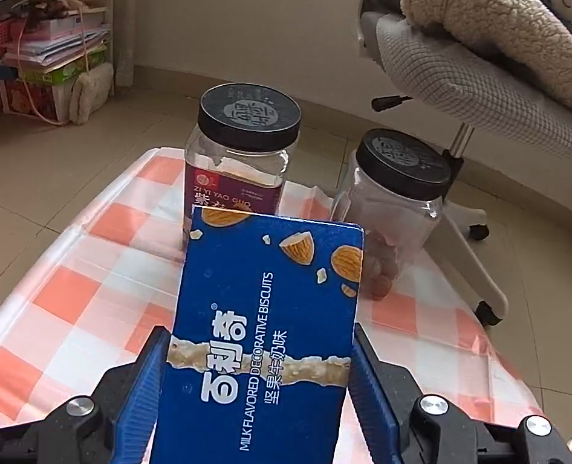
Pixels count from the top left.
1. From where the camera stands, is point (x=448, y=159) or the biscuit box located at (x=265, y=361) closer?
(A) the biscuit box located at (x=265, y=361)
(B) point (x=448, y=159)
(A) the biscuit box located at (x=265, y=361)
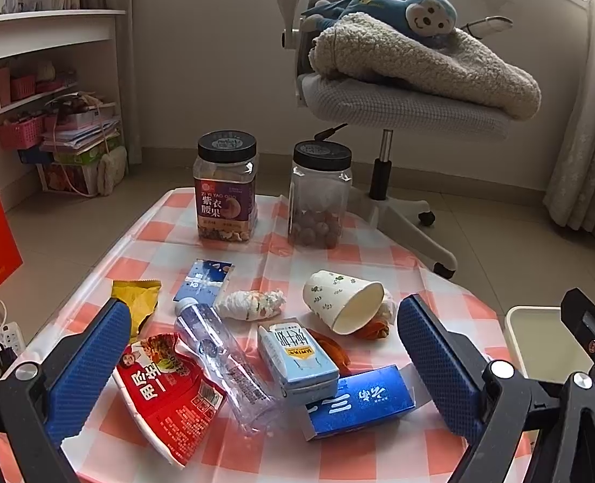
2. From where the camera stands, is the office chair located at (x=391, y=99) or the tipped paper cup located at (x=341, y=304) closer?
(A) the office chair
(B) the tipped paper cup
(B) the tipped paper cup
